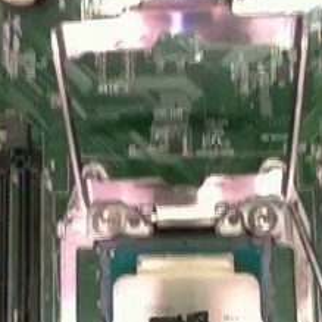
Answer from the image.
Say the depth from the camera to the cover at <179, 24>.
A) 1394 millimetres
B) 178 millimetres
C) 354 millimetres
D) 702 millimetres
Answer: B) 178 millimetres
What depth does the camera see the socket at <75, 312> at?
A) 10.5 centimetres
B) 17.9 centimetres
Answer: B) 17.9 centimetres
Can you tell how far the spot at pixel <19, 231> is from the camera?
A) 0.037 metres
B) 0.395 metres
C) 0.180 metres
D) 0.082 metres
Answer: C) 0.180 metres
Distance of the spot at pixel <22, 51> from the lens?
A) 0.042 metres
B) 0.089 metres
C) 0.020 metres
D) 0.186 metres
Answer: D) 0.186 metres
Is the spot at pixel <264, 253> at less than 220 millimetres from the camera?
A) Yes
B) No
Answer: A) Yes
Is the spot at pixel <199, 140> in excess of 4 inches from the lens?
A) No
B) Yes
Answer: B) Yes
